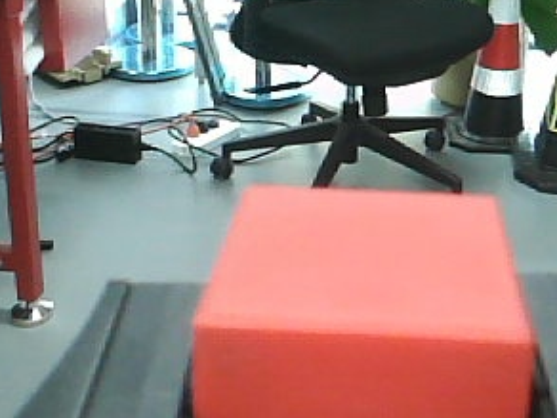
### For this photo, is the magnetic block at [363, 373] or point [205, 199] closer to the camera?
The magnetic block at [363, 373]

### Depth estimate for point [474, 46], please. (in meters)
2.083 m

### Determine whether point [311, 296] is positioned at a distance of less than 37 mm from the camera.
No

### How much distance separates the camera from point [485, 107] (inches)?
99.9 in

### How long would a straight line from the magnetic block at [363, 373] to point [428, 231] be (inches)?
0.8 in

